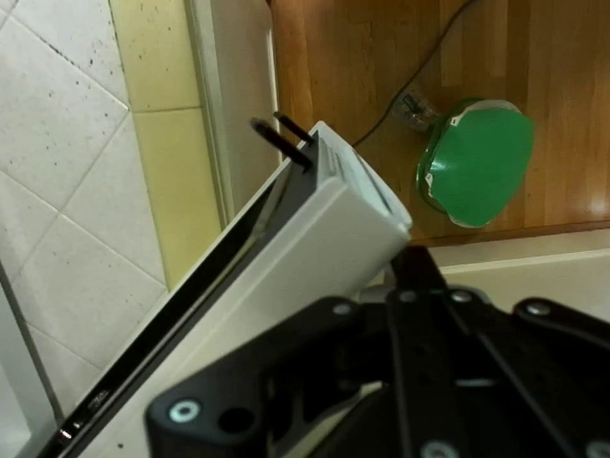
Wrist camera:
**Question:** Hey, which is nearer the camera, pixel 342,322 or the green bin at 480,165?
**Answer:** Pixel 342,322

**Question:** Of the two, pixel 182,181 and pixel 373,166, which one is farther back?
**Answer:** Pixel 373,166

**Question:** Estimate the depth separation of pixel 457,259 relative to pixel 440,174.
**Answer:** 196 mm

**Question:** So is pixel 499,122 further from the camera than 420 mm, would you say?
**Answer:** Yes

